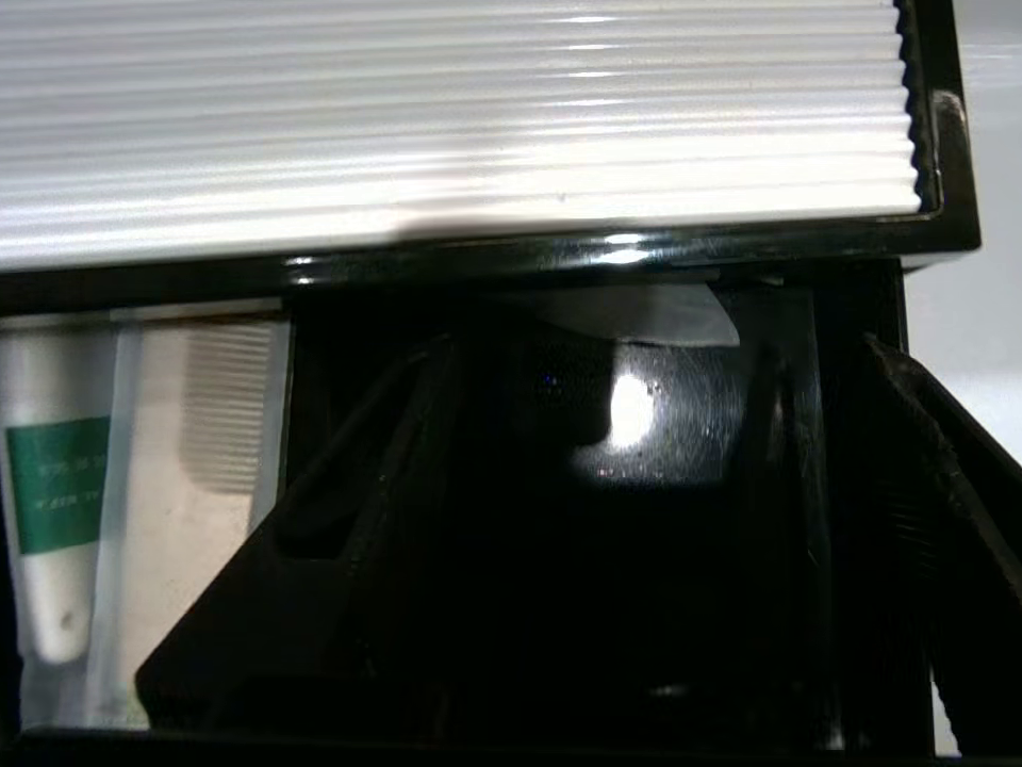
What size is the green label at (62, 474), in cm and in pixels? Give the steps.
Real size ≈ 2.7 cm
Endpoints: (57, 423), (71, 545)
Size in the image = √((71 − 57)² + (545 − 423)²) = 123 px
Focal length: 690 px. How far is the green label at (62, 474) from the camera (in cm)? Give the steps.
Distance = focal length × real size / size in the image = 690 × 2.7 / 123 = 15.1 cm
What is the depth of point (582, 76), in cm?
12.0
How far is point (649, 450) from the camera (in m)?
0.117
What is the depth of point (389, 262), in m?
0.115
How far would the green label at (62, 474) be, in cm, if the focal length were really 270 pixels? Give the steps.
Distance = focal length × real size / size in the image = 270 × 2.7 / 123 = 5.9 cm
